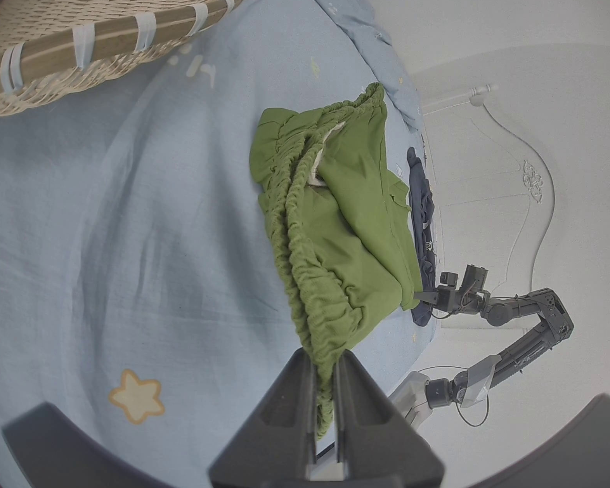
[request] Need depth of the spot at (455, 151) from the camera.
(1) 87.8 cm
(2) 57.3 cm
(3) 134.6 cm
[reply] (1)
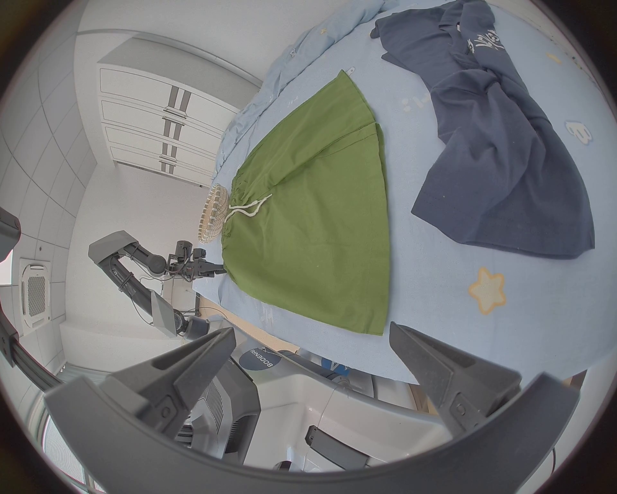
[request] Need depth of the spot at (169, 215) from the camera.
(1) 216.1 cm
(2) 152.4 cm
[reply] (1)
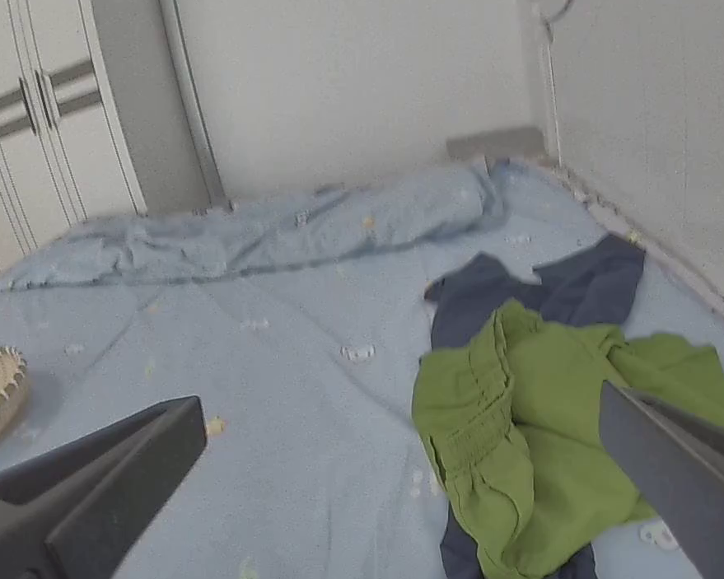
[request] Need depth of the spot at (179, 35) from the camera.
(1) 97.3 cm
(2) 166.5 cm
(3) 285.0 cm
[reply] (2)
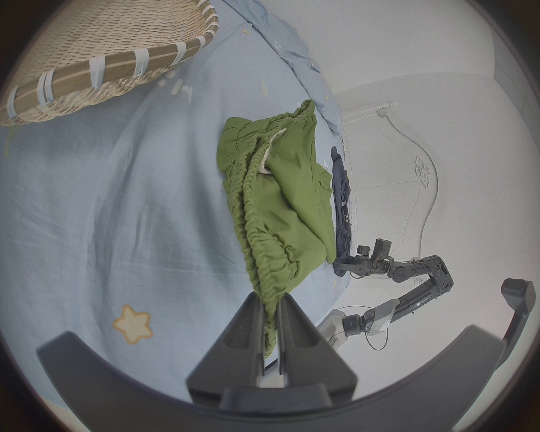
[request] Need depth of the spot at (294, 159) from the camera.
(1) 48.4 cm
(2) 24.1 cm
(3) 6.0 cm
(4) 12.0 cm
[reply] (2)
